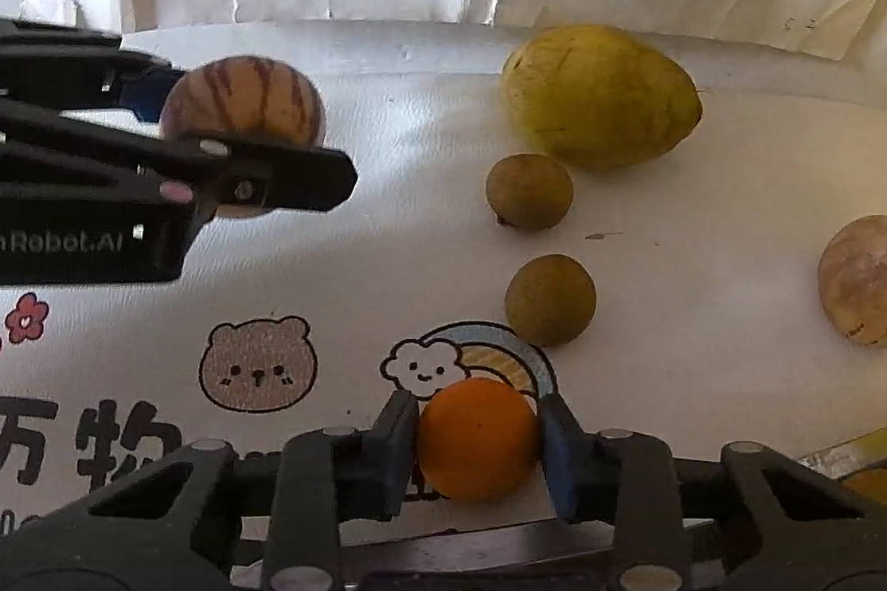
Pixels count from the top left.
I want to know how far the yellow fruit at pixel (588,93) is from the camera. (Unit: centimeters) 18.8 cm
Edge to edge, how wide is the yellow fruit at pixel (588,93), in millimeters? 68 mm
